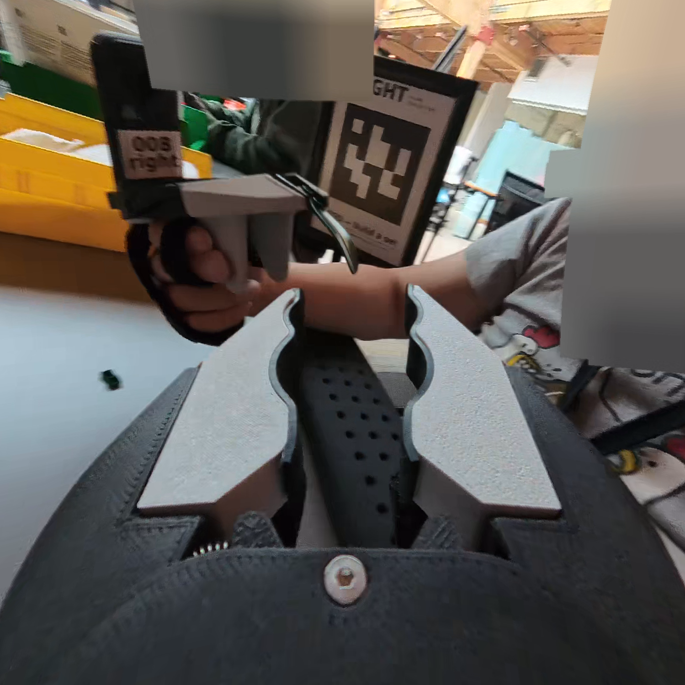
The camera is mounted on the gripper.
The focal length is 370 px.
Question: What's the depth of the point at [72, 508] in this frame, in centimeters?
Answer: 6.7

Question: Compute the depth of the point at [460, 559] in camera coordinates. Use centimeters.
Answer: 5.3

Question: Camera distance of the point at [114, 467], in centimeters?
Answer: 7.3

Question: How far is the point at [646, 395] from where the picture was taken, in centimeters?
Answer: 25.7

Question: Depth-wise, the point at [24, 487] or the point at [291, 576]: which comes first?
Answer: point at [291, 576]

